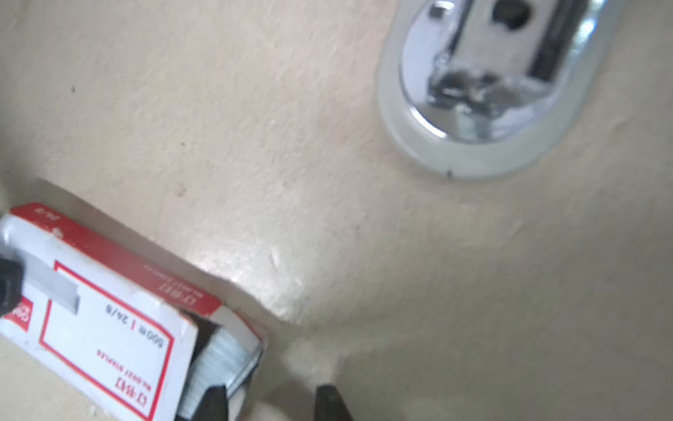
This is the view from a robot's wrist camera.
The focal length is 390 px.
Give the 3D distance separating pixel (208, 10) and pixel (185, 213).
Around 50 mm.
Give the depth of pixel (334, 344) relative to the camera.
Around 101 mm.
In this picture, how far from the camera is pixel (39, 415)?
Around 127 mm.
Tell me the distance between the camera and pixel (208, 10).
Around 94 mm.
How far does the camera sit from pixel (322, 399)?
Around 91 mm.
How far is pixel (39, 415) located from pixel (334, 344)?
Around 112 mm.
